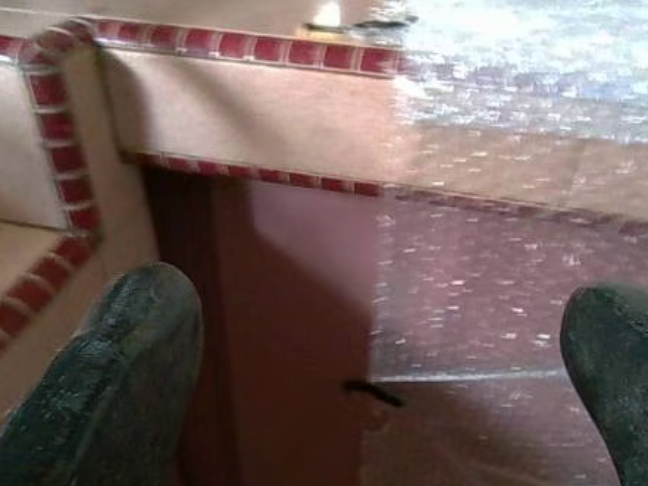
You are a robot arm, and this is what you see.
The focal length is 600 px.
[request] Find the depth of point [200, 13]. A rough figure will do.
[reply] roughly 15 inches
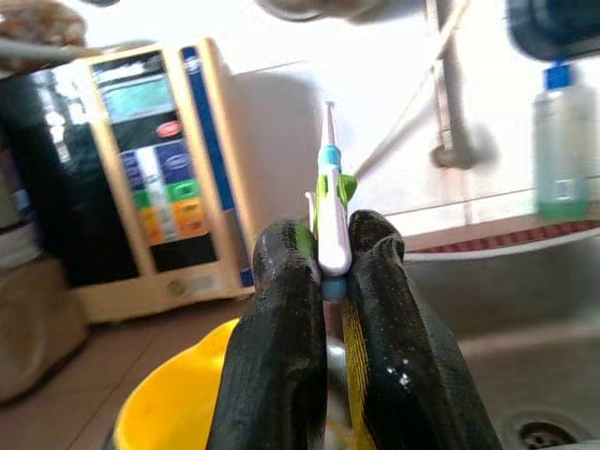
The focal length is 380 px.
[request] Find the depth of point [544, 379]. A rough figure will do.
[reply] roughly 18 inches
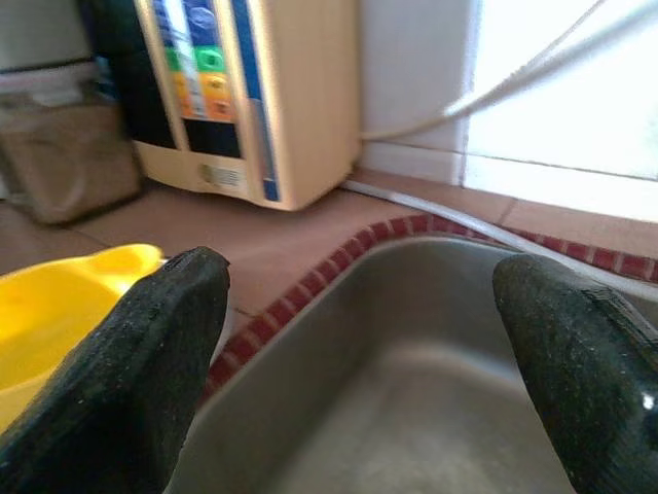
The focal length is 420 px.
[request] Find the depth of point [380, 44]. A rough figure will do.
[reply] roughly 16 inches
